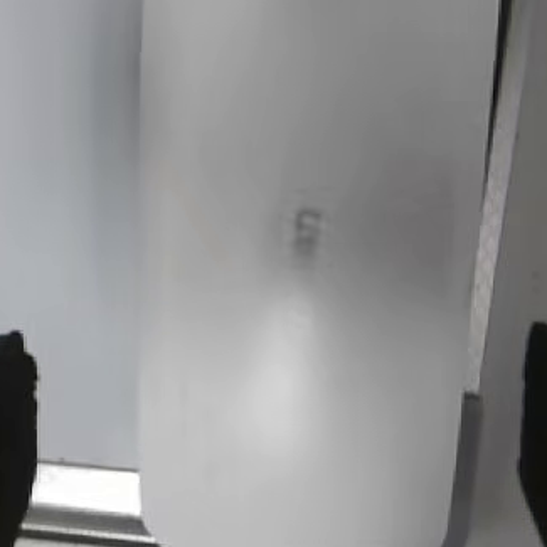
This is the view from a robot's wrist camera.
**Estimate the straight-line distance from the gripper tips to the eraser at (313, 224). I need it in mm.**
40 millimetres.

